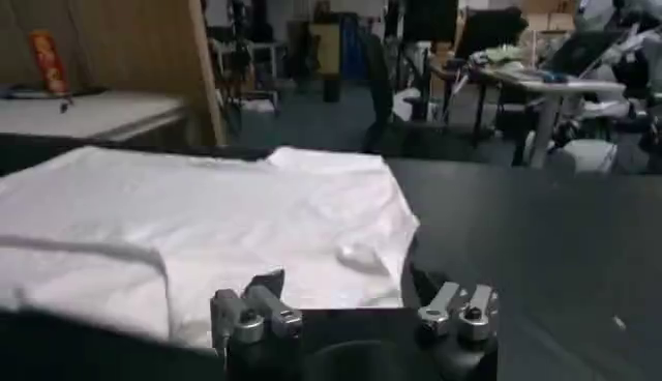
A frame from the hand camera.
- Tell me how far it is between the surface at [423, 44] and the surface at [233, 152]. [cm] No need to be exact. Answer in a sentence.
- The 3D distance between the surface at [423, 44] and the surface at [233, 152] comes to 192 cm.
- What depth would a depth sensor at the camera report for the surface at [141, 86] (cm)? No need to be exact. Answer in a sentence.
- The surface at [141, 86] sits 145 cm from the camera.
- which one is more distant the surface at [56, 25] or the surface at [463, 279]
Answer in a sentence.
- Between the surface at [463, 279] and the surface at [56, 25], the one that lies farther from the camera is the surface at [56, 25].
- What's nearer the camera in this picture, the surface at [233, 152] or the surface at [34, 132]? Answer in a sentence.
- Between the surface at [233, 152] and the surface at [34, 132], the one closer to the camera is the surface at [233, 152].
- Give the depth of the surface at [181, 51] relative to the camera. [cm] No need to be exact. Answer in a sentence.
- The range from the camera to the surface at [181, 51] is 141 cm.
